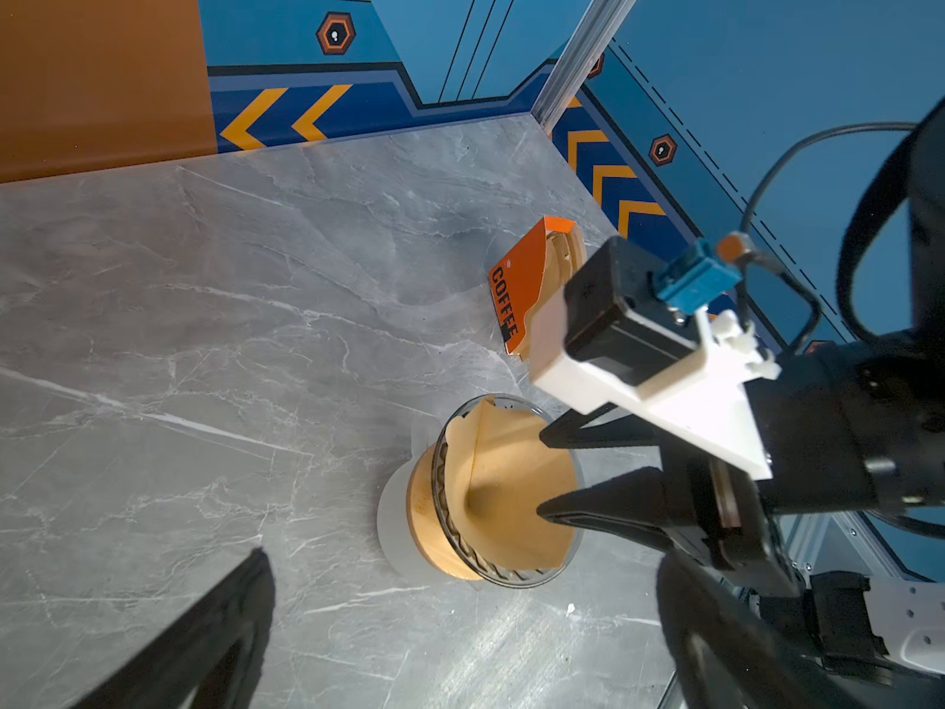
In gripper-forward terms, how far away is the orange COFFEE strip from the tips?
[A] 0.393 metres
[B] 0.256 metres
[A]
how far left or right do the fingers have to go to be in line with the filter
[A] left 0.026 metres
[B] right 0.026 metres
[B]
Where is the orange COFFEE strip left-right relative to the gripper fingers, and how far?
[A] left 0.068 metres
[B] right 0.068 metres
[B]
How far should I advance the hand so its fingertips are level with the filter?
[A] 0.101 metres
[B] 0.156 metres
[B]
